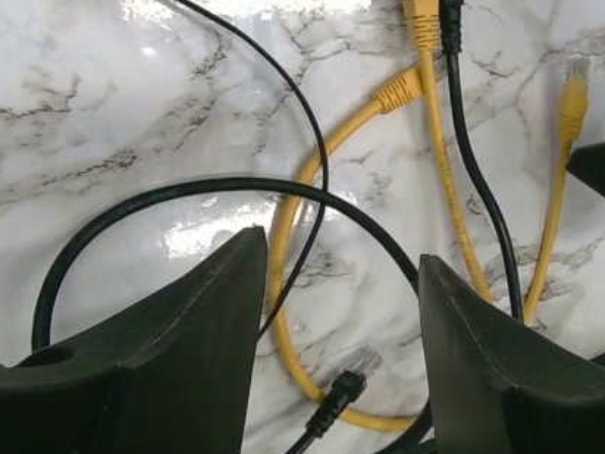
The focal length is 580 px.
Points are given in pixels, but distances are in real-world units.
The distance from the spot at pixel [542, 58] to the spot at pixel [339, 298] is 167 millimetres.
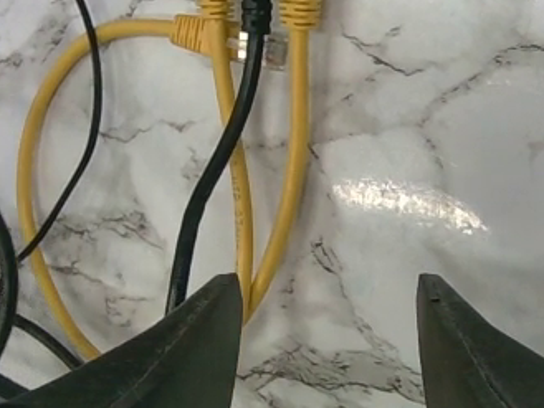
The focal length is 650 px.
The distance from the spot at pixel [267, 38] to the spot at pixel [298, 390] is 127 millimetres.
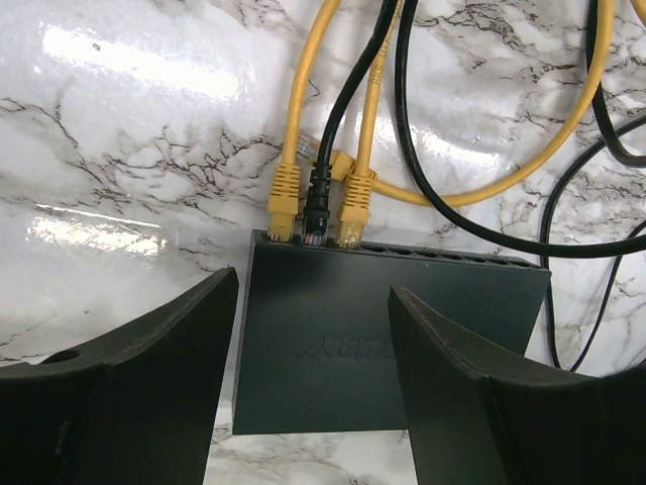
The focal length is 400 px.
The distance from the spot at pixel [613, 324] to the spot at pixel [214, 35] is 302 millimetres.
